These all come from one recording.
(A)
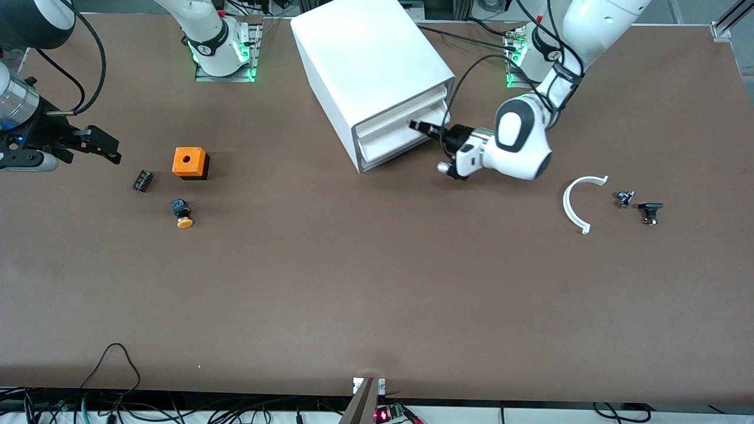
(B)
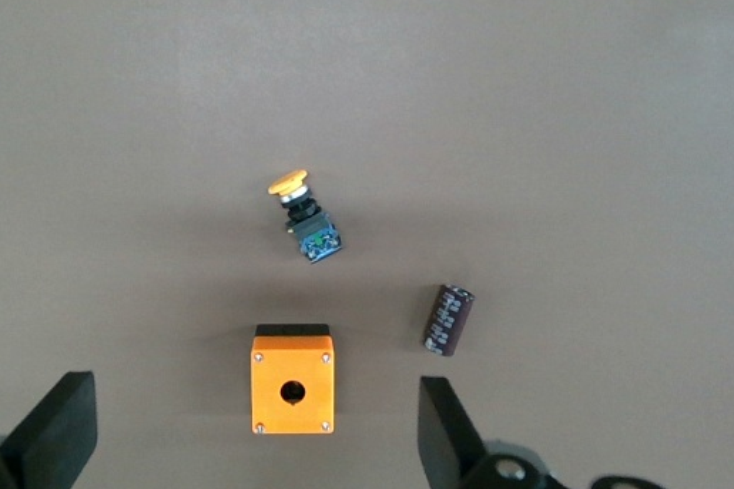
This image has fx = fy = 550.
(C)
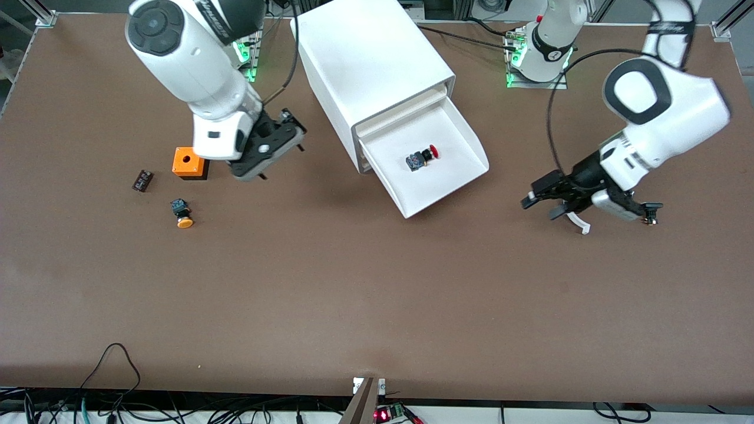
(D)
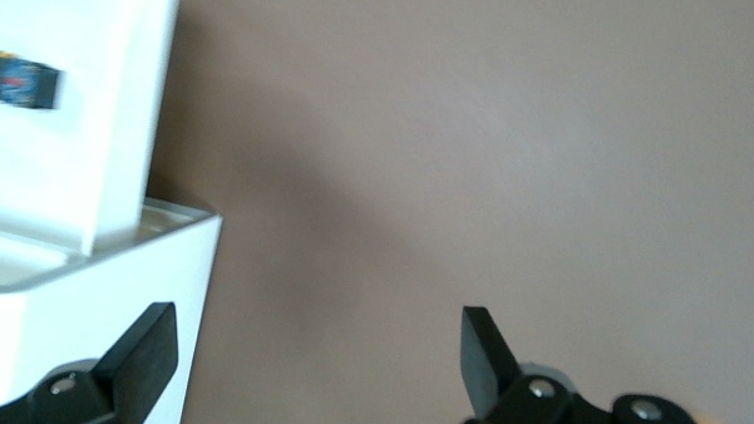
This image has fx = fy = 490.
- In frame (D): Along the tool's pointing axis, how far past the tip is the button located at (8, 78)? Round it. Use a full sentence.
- Measured along the approach axis, the fingertips are short of the button located at (8, 78) by 0.21 m.
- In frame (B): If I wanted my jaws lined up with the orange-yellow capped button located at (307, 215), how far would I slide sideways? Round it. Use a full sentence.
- The left/right gap between the gripper fingers and the orange-yellow capped button located at (307, 215) measures 0.02 m to the right.
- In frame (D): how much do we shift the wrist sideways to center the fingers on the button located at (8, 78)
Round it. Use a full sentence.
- The lateral move that lines the hand up with the button located at (8, 78) is 0.25 m to the left.
